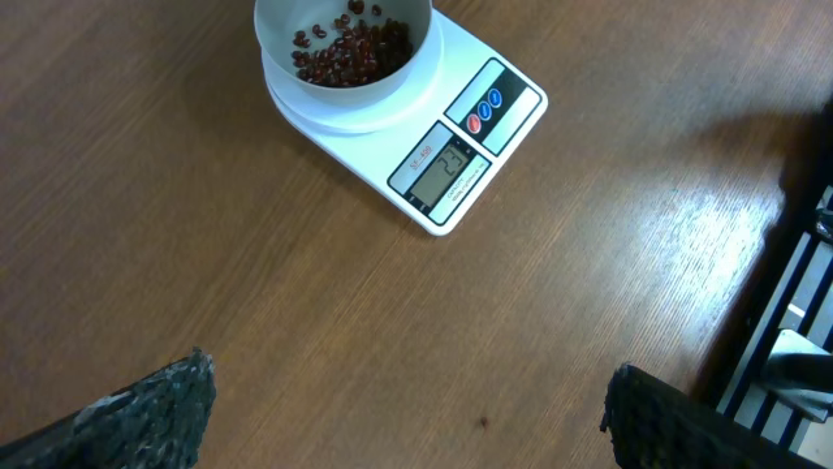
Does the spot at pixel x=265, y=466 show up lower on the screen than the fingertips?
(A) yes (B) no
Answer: A
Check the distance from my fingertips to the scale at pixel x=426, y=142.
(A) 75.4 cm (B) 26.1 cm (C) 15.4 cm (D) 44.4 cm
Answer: B
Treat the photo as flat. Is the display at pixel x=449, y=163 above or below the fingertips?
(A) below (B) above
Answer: B
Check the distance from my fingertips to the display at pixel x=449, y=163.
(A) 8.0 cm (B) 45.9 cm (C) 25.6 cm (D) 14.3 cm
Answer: C
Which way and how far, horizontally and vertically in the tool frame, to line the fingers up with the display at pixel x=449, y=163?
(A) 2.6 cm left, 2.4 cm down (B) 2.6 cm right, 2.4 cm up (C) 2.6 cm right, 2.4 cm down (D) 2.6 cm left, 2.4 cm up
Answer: C
